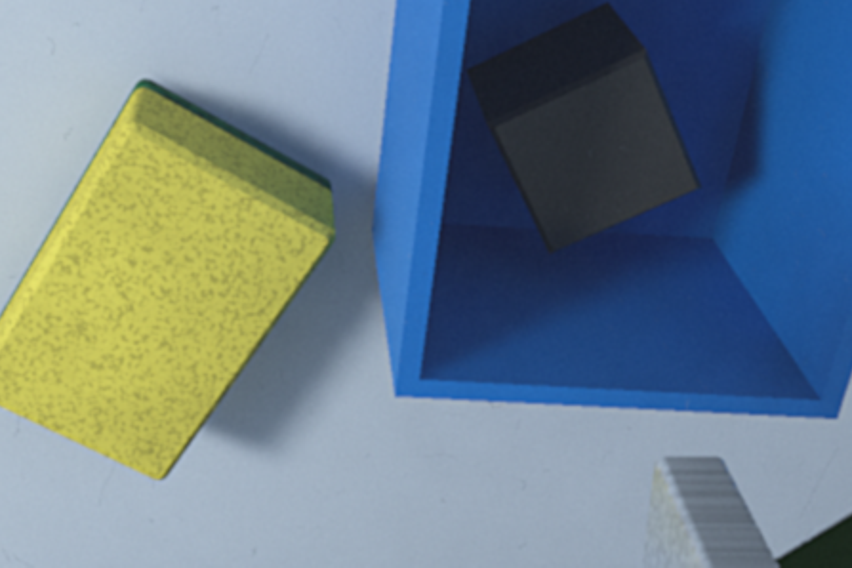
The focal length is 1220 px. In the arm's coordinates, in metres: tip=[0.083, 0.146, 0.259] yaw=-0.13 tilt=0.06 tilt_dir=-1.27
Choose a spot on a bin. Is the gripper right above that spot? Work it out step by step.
Bin: at (746, 107)
Spot straight below the gripper: (265, 20)
Offset right in the image: about 0.125 m
Offset up in the image: about -0.025 m
Image right, in the arm's axes = (cos(yaw), sin(yaw)) = (cos(-0.13), sin(-0.13)) = (0.992, -0.130)
Image up, in the arm's axes = (-sin(yaw), cos(yaw)) = (0.130, 0.992)
Move = offset right * image right + offset up * image up = 0.125 * (0.992, -0.130) + (-0.025) * (0.130, 0.992) = (0.121, -0.041) m
New position = tip + move = (0.083, 0.146) + (0.121, -0.041) = (0.204, 0.105) m
Length of the move = sqrt(0.121^2 + (-0.041)^2) = 0.128 m
Lined up (within 0.02 m)? 0.128 >= 0.02, so no
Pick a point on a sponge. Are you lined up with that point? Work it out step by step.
Sponge: at (157, 283)
Spot straight below the gripper: (265, 20)
Offset right in the image: about -0.030 m
Offset up in the image: about -0.058 m
Image right, in the arm's axes = (cos(yaw), sin(yaw)) = (cos(-0.13), sin(-0.13)) = (0.992, -0.130)
Image up, in the arm's axes = (-sin(yaw), cos(yaw)) = (0.130, 0.992)
Move = offset right * image right + offset up * image up = -0.030 * (0.992, -0.130) + (-0.058) * (0.130, 0.992) = (-0.037, -0.054) m
New position = tip + move = (0.083, 0.146) + (-0.037, -0.054) = (0.046, 0.092) m
Length of the move = sqrt((-0.037)^2 + (-0.054)^2) = 0.065 m
Lined up (within 0.02 m)? 0.065 >= 0.02, so no
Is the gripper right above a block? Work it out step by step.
Block: at (584, 126)
Spot straight below the gripper: (265, 20)
Offset right in the image: about 0.073 m
Offset up in the image: about -0.014 m
Image right, in the arm's axes = (cos(yaw), sin(yaw)) = (cos(-0.13), sin(-0.13)) = (0.992, -0.130)
Image up, in the arm's axes = (-sin(yaw), cos(yaw)) = (0.130, 0.992)
Move = offset right * image right + offset up * image up = 0.073 * (0.992, -0.130) + (-0.014) * (0.130, 0.992) = (0.071, -0.023) m
New position = tip + move = (0.083, 0.146) + (0.071, -0.023) = (0.154, 0.123) m
Length of the move = sqrt(0.071^2 + (-0.023)^2) = 0.075 m
Lined up (within 0.02 m)? 0.075 >= 0.02, so no
